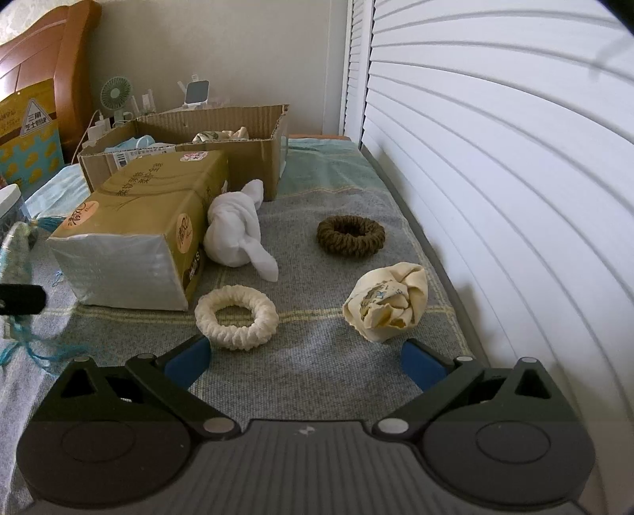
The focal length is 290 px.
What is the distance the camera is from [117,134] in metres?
0.298

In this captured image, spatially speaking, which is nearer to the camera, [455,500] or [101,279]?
[455,500]

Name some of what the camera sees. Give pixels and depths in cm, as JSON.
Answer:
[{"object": "cream scrunchie", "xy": [263, 317], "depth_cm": 15.6}, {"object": "brown scrunchie", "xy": [351, 249], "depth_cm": 19.4}, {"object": "knotted white cloth", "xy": [234, 234], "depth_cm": 18.5}, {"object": "balled cream cloth", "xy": [386, 300], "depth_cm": 14.2}]

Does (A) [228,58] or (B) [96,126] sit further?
(A) [228,58]

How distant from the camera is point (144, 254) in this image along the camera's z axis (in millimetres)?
141

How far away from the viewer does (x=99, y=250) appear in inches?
5.45

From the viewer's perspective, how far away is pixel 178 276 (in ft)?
0.502

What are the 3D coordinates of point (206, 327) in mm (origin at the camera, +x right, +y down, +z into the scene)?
(-55, 30, 154)

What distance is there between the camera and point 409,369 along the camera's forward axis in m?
0.126

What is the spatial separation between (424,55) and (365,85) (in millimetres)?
232

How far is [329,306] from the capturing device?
176 millimetres

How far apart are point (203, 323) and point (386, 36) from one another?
16.28 inches

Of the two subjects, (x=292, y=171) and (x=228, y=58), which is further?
(x=228, y=58)

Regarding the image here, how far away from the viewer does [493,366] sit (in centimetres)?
14.9

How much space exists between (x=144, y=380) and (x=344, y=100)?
3.100ft

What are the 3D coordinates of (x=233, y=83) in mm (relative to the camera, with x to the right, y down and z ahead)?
(-243, -617, 806)

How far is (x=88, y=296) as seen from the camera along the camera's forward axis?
16.2cm

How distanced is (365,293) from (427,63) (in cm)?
23.2
